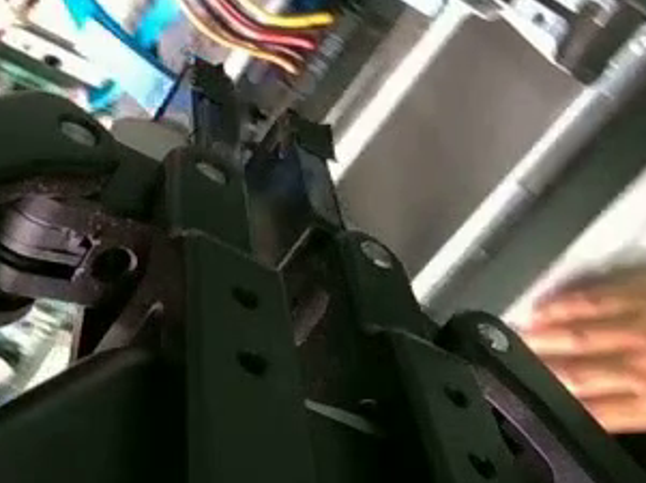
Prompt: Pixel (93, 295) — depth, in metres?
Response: About 0.111 m.

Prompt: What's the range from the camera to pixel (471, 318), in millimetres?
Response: About 128 mm.

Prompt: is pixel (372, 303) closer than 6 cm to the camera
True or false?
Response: False.

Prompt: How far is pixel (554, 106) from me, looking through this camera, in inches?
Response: About 9.6 in.

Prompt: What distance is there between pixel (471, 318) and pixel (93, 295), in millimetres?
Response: About 54 mm.

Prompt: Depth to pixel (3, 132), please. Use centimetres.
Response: About 9.7 cm.

